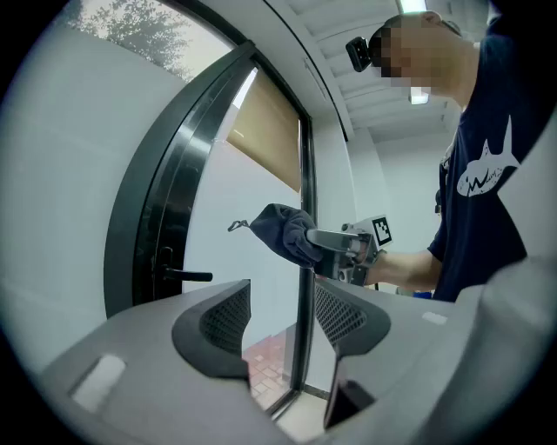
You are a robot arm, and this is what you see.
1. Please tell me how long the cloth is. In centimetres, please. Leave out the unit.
14.7
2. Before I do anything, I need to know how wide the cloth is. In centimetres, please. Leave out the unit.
9.6
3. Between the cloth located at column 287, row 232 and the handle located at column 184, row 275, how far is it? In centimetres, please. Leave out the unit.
25.2
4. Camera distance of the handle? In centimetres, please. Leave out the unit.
24.7
